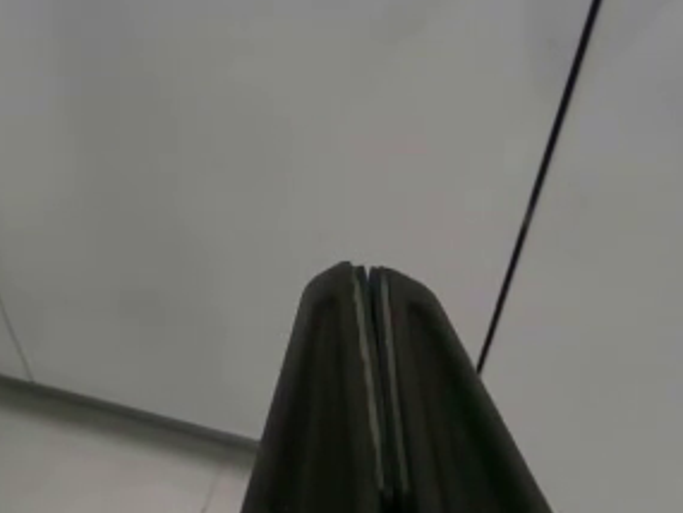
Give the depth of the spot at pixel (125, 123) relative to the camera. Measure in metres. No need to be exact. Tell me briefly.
The spot at pixel (125, 123) sits 0.48 m from the camera.
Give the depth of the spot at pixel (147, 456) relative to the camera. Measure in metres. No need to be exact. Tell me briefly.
The spot at pixel (147, 456) sits 0.79 m from the camera.
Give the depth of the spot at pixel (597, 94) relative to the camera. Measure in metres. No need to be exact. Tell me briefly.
The spot at pixel (597, 94) sits 0.41 m from the camera.
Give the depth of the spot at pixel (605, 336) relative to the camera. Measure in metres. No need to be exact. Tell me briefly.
The spot at pixel (605, 336) sits 0.53 m from the camera.
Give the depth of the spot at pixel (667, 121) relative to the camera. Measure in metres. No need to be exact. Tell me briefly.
The spot at pixel (667, 121) sits 0.41 m from the camera.
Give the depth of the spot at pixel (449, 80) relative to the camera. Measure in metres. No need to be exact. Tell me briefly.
The spot at pixel (449, 80) sits 0.42 m from the camera.
